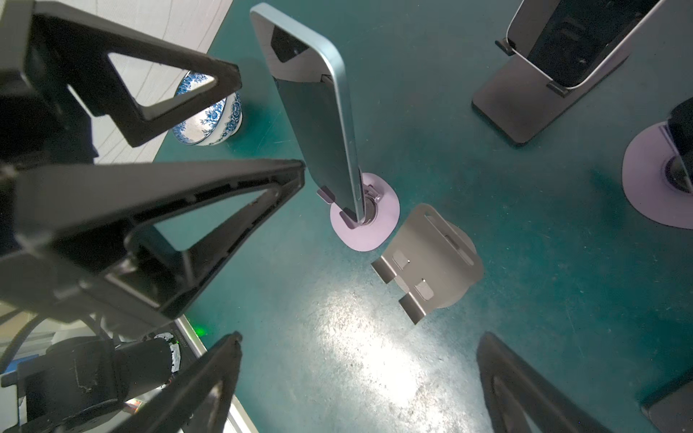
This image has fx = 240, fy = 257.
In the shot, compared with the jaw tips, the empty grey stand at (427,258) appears higher.
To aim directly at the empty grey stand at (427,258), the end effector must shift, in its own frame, down.
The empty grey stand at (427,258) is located 9.7 centimeters from the end effector's fingertips.
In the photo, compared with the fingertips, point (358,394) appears lower.
